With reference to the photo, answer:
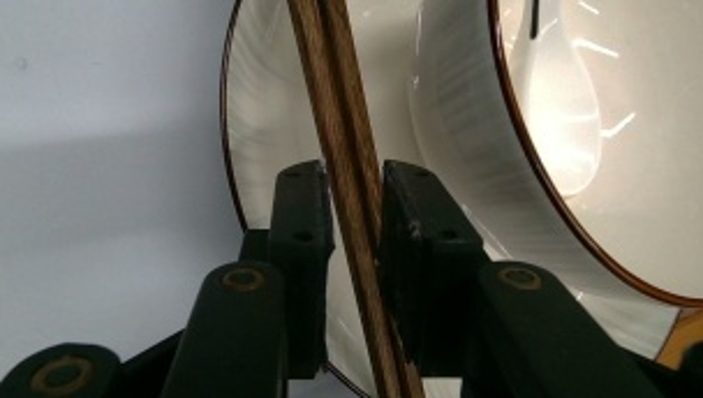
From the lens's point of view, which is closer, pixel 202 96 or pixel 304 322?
pixel 304 322

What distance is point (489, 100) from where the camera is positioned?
0.330 feet

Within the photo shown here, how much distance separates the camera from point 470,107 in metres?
0.11

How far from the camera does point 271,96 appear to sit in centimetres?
13.4

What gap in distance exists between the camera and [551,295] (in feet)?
0.24

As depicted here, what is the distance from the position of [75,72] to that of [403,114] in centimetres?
9.6

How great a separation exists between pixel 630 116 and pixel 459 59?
3.39 inches

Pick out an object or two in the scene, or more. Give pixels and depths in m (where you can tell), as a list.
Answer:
- white ribbed ceramic bowl (625, 100): 0.164 m
- white dark-rimmed saucer (262, 146)

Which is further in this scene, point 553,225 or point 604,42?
point 604,42

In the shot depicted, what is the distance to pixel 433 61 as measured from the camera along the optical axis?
0.12 metres

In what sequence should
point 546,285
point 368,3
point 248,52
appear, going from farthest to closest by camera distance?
point 368,3 → point 248,52 → point 546,285

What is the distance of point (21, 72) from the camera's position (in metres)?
0.12

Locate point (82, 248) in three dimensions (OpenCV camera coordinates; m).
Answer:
(-0.067, 0.012, 0.120)

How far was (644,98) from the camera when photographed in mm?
163

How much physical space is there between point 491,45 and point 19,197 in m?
0.11

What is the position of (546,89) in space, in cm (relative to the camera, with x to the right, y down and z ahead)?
(5.8, -3.3, 15.4)

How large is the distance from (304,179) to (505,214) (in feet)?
0.15

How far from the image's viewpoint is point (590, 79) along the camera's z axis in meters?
0.16
